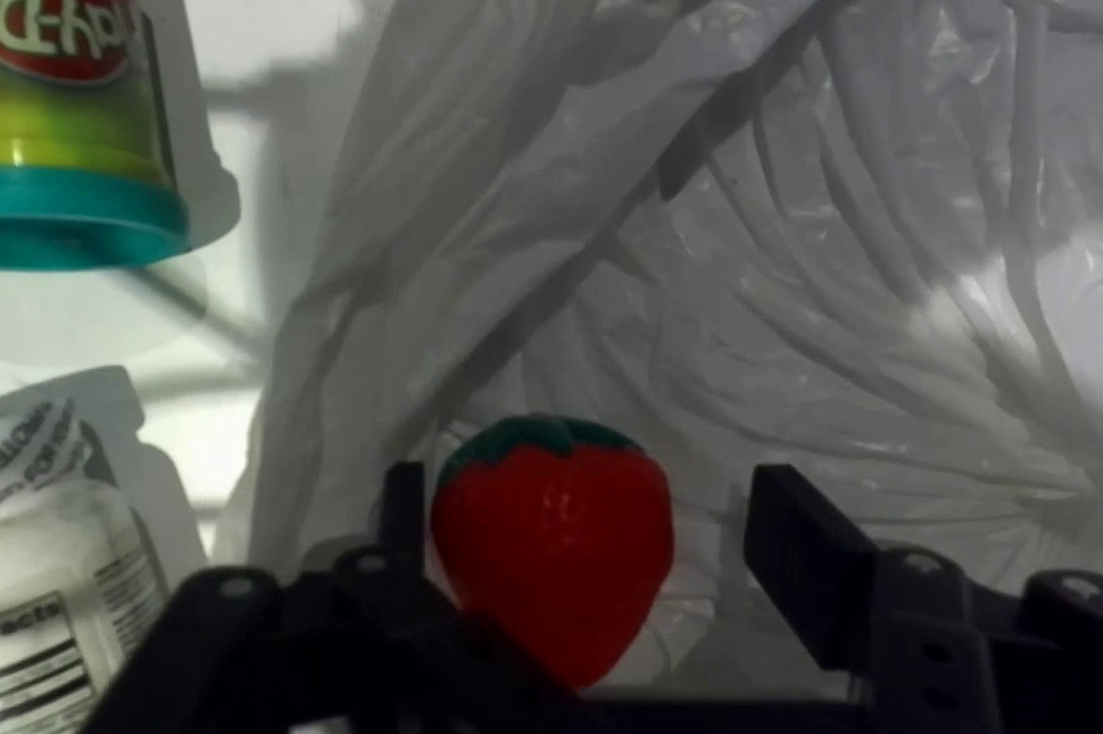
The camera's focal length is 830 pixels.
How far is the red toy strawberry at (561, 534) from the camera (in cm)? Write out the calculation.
Real size: about 4.5 cm
Endpoints: (454, 452), (651, 603)
Size in the image = sqrt((651 - 454)^2 + (603 - 452)^2) = 248 px
Distance from the camera = focal length * real size / size in the image = 830 * 4.5 / 248 = 15.1 cm
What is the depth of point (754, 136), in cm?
17.2
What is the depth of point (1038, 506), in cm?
17.8
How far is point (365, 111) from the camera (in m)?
0.169
